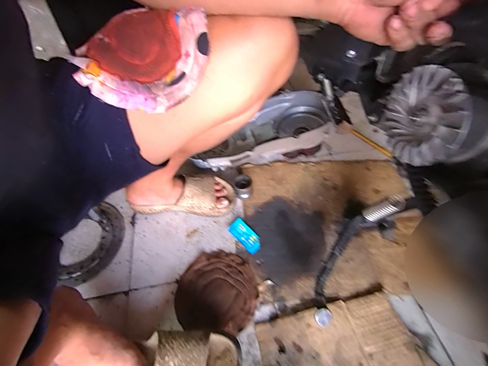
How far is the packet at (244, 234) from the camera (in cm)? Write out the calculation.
Edge pixels: (232, 222), (259, 250)
True size ≈ 9.3 cm
Size in the image = √((259 - 232)² + (250 - 222)²) = 39 px
Focal length ≈ 240 px
Distance from the camera = focal length · true size / size in the image = 240 · 9.3 / 39 = 57.2 cm
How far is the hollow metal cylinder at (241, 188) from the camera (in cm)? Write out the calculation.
Edge pixels: (242, 174), (242, 199)
True size ≈ 6.9 cm
Size in the image = 199 - 174 = 25 px
Distance from the camera = focal length · true size / size in the image = 240 · 6.9 / 25 = 66.2 cm
